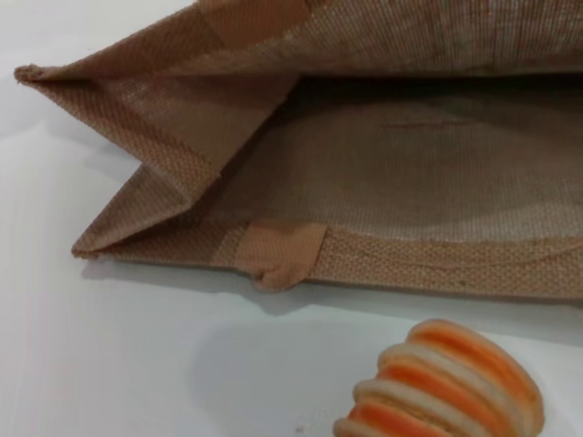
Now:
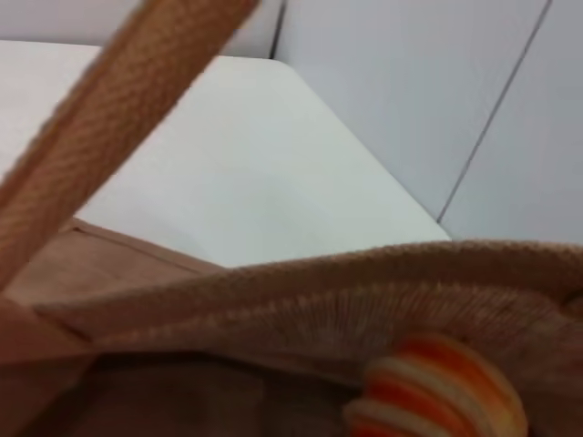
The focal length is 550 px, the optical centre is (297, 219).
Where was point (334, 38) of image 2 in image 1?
out of view
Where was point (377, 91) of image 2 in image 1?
out of view
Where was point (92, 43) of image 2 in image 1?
out of view
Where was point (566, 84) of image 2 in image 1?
out of view
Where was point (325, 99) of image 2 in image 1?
out of view
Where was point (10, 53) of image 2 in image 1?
out of view
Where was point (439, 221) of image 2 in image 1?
out of view
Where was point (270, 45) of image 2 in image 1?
out of view
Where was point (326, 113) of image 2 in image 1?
out of view
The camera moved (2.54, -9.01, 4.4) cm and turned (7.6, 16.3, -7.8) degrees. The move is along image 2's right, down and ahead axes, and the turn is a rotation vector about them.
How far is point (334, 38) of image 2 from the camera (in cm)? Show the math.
Same point in image 1: out of view, so can't triangulate
Estimated depth ≈ 63.3 cm
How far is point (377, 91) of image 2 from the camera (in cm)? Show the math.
Same point in image 1: out of view, so can't triangulate
Estimated depth ≈ 56.8 cm
